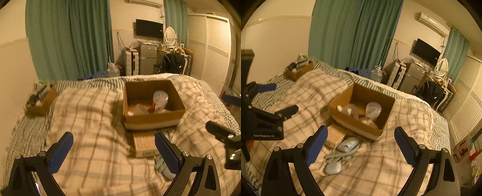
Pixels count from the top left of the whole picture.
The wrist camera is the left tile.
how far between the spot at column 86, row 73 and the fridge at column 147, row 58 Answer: 151 cm.
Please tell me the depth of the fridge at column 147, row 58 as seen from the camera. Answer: 200 cm.
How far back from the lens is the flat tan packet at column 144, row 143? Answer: 27 cm.
